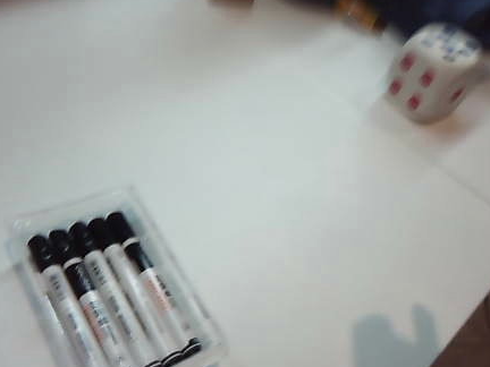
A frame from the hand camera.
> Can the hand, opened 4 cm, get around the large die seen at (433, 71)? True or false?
False.
